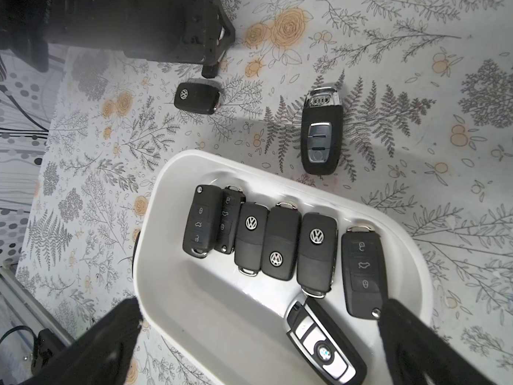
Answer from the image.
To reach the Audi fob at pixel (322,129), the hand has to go right.
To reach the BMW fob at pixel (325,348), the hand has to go right.
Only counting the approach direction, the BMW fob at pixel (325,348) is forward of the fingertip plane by 62mm.
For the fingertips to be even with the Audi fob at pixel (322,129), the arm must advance 164mm.
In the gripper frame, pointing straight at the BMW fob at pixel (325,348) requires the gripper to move down.
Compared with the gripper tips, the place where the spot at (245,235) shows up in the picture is higher.
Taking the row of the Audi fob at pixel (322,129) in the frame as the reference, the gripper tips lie below it.
